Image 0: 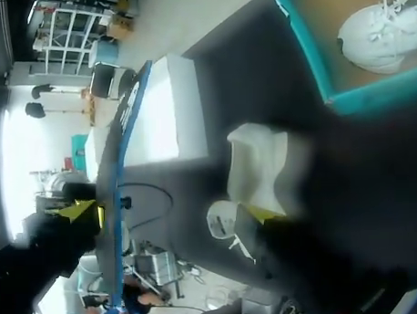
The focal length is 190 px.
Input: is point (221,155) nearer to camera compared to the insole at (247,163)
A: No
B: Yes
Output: A
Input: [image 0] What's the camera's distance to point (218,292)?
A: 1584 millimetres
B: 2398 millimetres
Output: A
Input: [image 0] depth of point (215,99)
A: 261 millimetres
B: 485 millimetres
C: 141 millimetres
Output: B
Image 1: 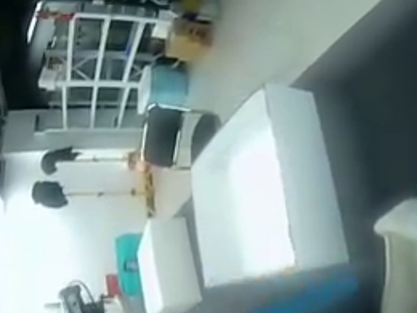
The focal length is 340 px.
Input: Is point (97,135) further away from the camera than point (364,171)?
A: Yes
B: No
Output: A
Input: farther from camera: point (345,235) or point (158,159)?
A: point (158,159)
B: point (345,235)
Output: A
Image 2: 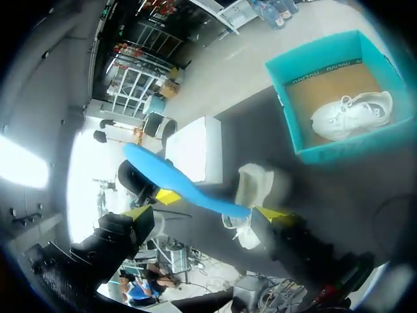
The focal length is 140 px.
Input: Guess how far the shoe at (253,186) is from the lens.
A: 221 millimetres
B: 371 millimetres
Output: B
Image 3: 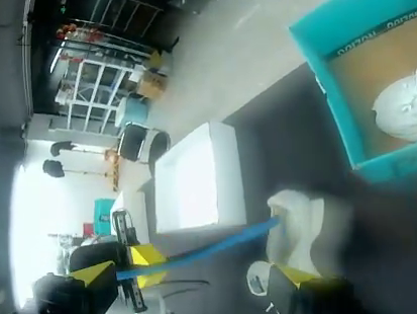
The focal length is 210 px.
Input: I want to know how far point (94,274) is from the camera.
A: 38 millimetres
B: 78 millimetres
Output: B
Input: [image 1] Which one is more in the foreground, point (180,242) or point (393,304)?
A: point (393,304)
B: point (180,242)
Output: A
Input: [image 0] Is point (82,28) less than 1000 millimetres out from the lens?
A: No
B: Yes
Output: A
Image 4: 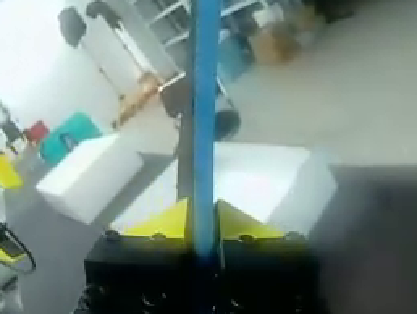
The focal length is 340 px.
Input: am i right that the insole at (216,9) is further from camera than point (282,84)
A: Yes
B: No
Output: B
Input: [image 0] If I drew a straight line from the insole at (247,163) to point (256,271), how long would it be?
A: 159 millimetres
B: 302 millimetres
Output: B
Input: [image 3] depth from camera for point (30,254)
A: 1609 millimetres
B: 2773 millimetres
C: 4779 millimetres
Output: B
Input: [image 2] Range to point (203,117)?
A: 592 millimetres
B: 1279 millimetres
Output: A
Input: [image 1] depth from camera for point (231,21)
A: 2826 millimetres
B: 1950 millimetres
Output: A
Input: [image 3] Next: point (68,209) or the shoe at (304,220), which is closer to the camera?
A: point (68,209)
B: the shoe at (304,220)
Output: B
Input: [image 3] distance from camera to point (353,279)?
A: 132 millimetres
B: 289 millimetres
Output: B
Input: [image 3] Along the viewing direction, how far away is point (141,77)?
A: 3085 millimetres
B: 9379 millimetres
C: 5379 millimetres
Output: A
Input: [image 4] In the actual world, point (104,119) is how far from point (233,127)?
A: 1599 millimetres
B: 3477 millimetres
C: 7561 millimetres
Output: B
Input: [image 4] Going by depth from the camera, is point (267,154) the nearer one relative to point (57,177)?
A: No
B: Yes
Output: B
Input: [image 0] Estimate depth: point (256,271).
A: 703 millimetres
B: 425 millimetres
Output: B
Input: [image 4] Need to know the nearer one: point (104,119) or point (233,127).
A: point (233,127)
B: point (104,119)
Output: A
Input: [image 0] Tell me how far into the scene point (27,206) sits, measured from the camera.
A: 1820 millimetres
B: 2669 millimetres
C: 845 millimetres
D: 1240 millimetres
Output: B
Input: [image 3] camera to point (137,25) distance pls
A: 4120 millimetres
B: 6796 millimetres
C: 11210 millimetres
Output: A
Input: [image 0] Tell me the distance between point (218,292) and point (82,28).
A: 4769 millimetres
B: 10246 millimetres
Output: A
